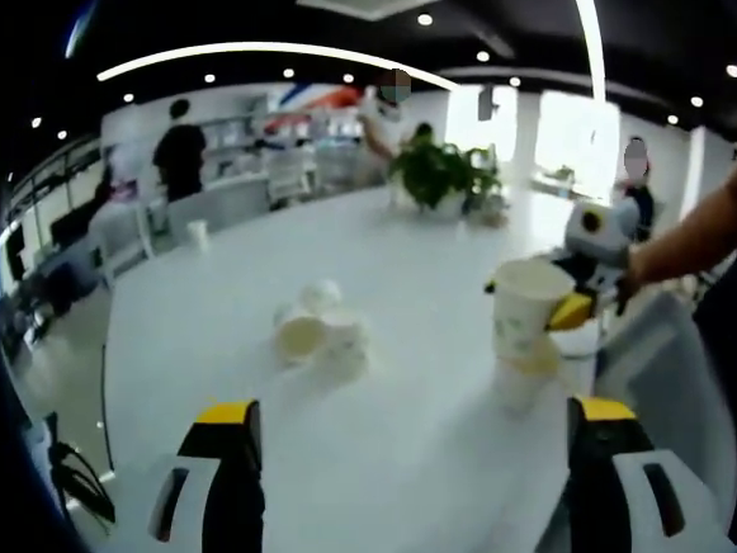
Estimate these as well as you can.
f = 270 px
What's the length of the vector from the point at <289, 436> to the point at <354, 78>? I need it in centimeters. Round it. Roughly 668 cm.
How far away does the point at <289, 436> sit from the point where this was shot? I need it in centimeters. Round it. Around 26 cm.
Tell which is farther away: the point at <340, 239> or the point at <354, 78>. The point at <354, 78> is further away.
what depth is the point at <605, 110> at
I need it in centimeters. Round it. The point at <605, 110> sits about 271 cm away.
